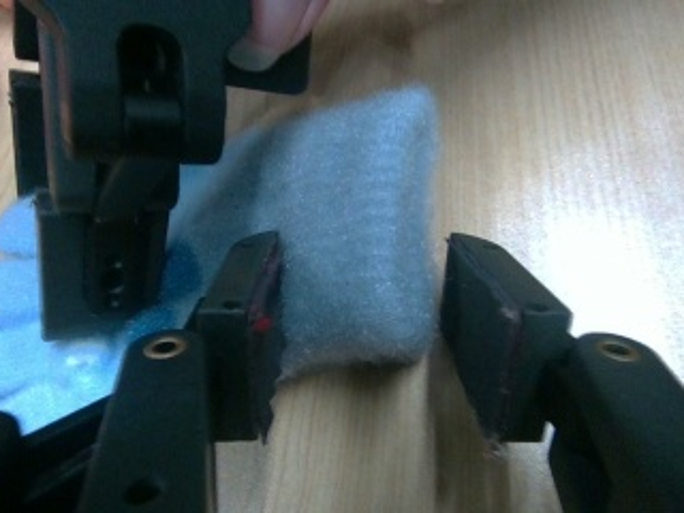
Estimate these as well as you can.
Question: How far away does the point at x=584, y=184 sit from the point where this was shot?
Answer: 11.9 centimeters

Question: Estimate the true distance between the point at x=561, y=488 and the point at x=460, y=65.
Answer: 12.2 centimeters

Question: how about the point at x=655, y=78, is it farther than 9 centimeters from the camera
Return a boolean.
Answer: true

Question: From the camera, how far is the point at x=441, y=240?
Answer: 12.0 centimeters

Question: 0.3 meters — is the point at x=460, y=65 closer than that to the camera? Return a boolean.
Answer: true

